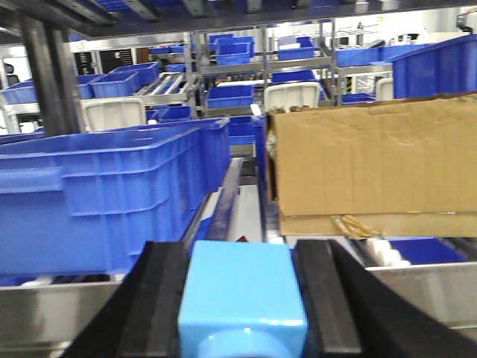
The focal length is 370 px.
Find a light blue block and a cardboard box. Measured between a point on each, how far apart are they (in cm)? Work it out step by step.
Light blue block: at (241, 287), depth ≈ 8.9 cm
Cardboard box: at (373, 163), depth ≈ 50.8 cm
Offset across the image ≈ 18.7 cm
Depth offset = 50.8 - 8.9 = 41.9 cm
Distance = sqrt(offset across the image^2 + depth offset^2) = sqrt(18.7^2 + 41.9^2) = 45.9 cm
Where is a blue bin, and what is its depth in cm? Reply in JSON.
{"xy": [97, 202], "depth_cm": 42.7}
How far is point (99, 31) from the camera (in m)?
1.040
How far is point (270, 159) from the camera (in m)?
0.557
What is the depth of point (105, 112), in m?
2.237
